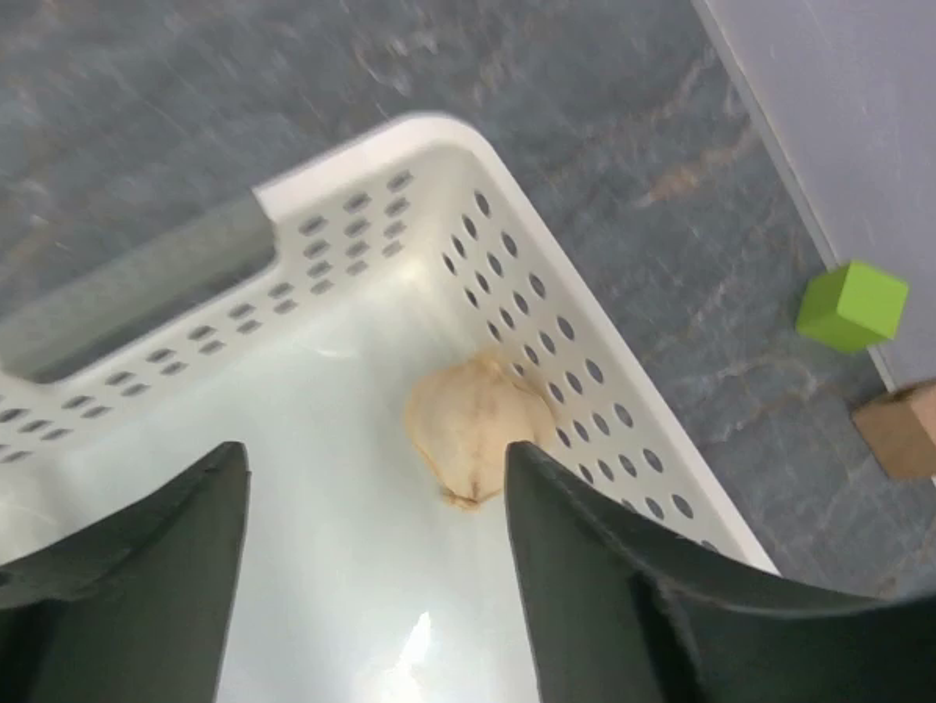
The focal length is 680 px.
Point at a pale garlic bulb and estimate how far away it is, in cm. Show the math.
Position in the image: (476, 410)
Opposite edges: (429, 466), (518, 378)
Apparent size = √((518 - 429)² + (466 - 378)²) = 125 px
Real size ≈ 4.5 cm
Depth = focal length × real size / apparent size = 680 × 4.5 / 125 = 24.5 cm
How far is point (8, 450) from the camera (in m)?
0.21
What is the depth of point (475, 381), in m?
0.24
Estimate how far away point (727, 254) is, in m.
0.28
